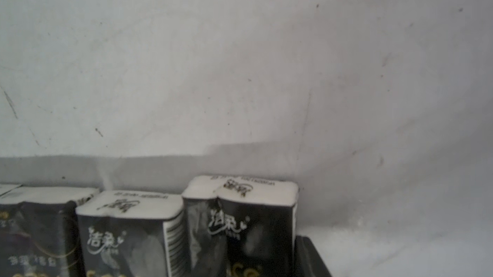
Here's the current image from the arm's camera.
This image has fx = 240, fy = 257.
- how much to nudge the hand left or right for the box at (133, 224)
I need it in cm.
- Roughly 5.1cm left.
